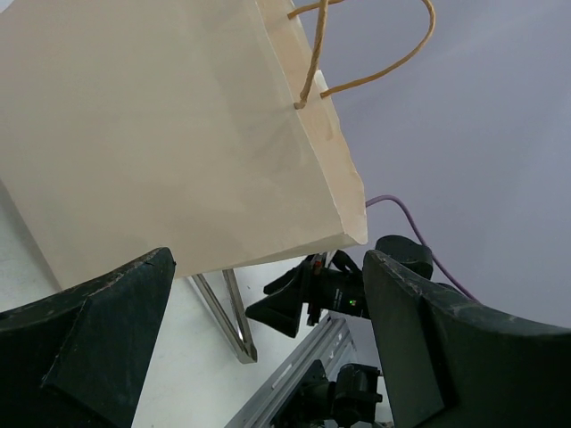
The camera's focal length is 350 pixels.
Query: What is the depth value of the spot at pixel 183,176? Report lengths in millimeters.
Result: I'd say 268 mm.
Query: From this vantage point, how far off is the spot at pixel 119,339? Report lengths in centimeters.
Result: It's roughly 10.3 cm from the lens.
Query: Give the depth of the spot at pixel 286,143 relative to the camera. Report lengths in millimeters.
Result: Roughly 238 mm.
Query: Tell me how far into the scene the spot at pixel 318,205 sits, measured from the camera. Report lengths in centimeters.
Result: Somewhere near 24.5 cm.
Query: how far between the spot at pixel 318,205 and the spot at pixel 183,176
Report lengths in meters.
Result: Approximately 0.105 m.
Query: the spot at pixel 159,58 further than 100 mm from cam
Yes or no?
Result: yes
